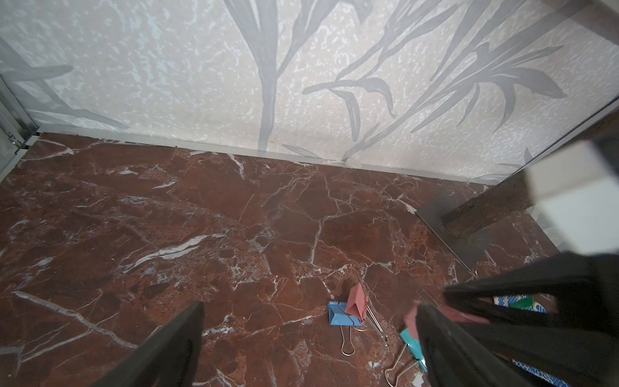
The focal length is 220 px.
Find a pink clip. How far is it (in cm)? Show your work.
Pixel: (358, 299)
Edges: (355, 316), (361, 285)
Size in the image = √((361 − 355)² + (316 − 285)²) = 32 px
Physical size ≈ 4.4 cm
Distance = focal length × physical size ÷ size in the image = 220 × 4.4 ÷ 32 = 30.3 cm
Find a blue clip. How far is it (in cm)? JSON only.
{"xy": [340, 319], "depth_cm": 29.7}
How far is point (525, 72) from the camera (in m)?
0.443
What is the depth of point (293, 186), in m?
0.426
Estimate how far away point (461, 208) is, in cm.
45.3
